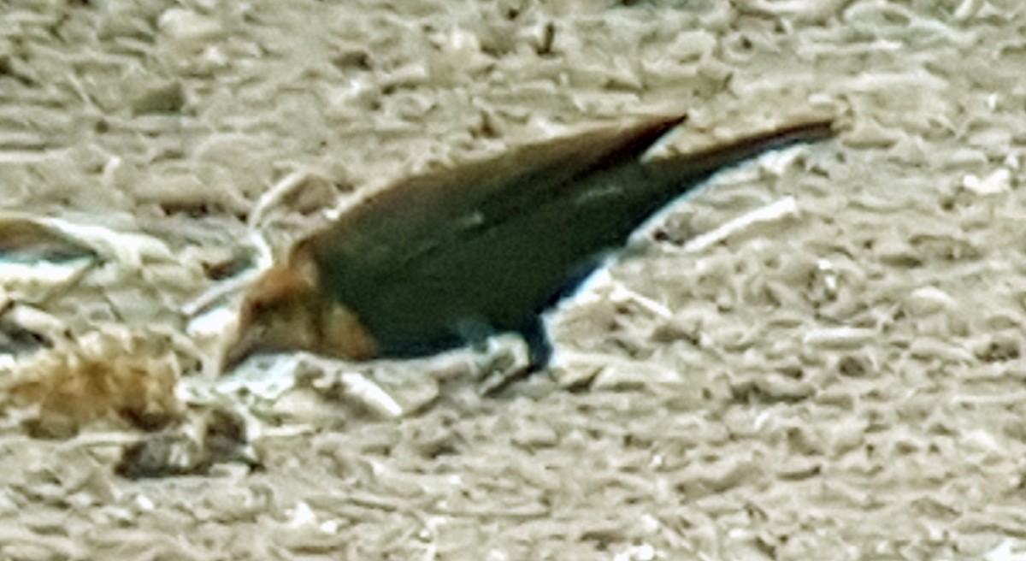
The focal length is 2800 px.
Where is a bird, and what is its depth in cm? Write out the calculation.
Location: (481, 243)
Edge pixels: (227, 350), (830, 120)
Span in pixels = √((830 − 227)² + (350 − 120)²) = 645 px
Physical span ≈ 21.0 cm
Distance = focal length × physical span ÷ span in pixels = 2800 × 21.0 ÷ 645 = 91.2 cm
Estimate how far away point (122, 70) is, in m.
0.940
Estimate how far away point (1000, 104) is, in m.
0.966
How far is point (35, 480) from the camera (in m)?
0.859
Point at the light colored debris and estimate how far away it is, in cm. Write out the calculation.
Location: (745, 224)
Edge pixels: (684, 248), (796, 203)
Span in pixels = √((796 − 684)² + (248 − 203)²) = 121 px
Physical span ≈ 4.0 cm
Distance = focal length × physical span ÷ span in pixels = 2800 × 4.0 ÷ 121 = 92.6 cm
